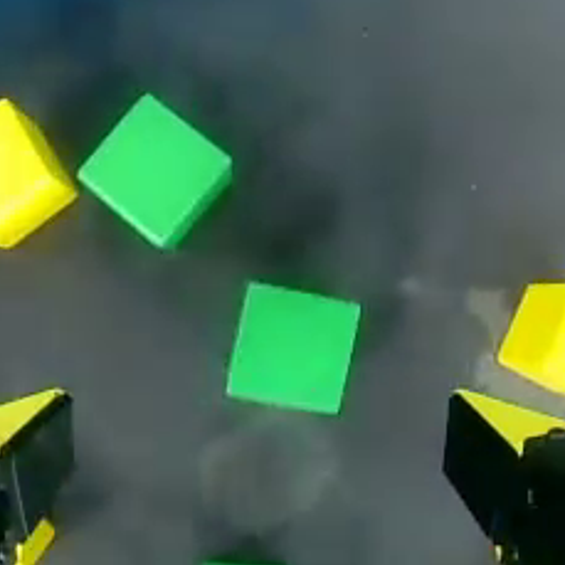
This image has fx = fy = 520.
Edge to edge, the green cube spans 0.029m.
